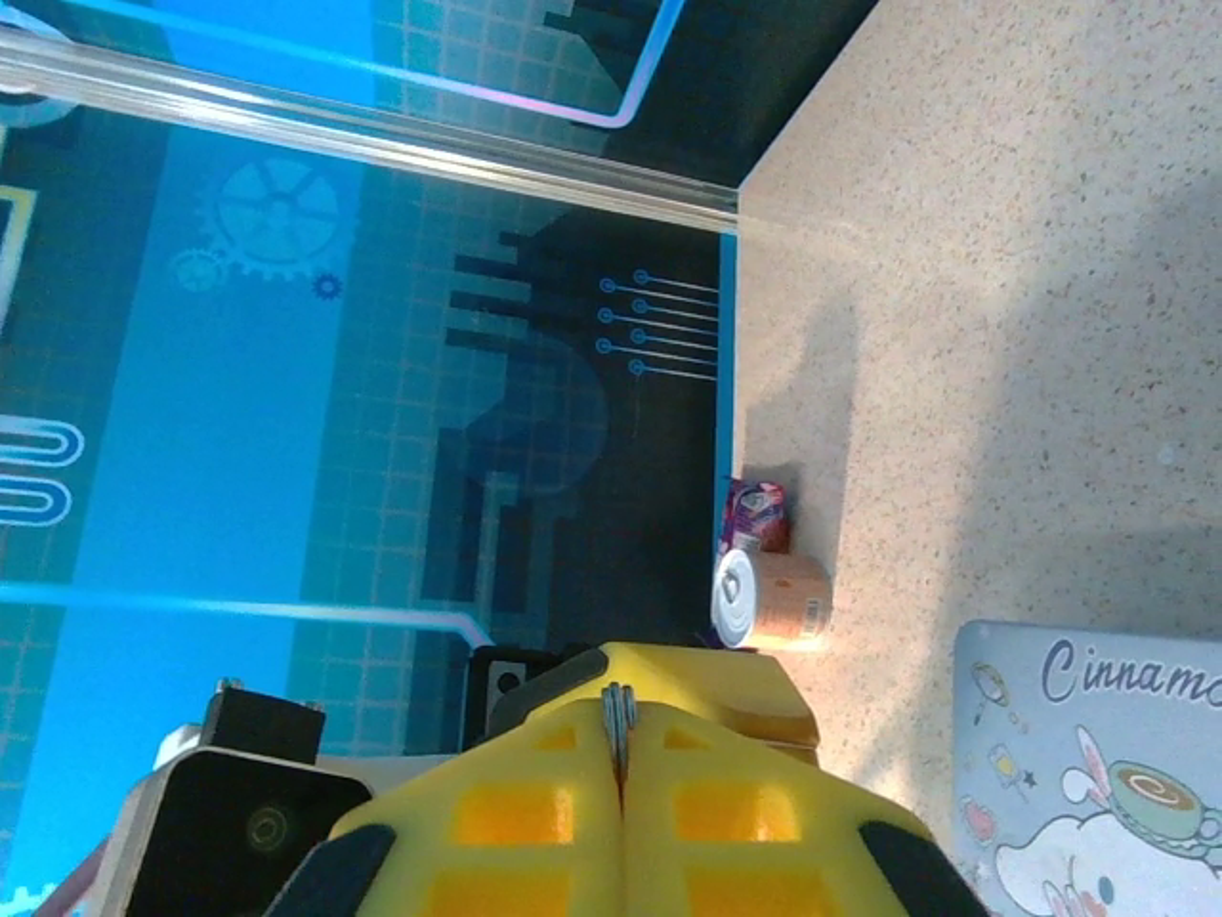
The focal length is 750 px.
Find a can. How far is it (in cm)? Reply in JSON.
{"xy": [770, 597], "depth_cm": 54.3}
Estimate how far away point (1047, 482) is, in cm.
37.4
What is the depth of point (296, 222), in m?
0.78
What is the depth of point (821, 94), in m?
0.67
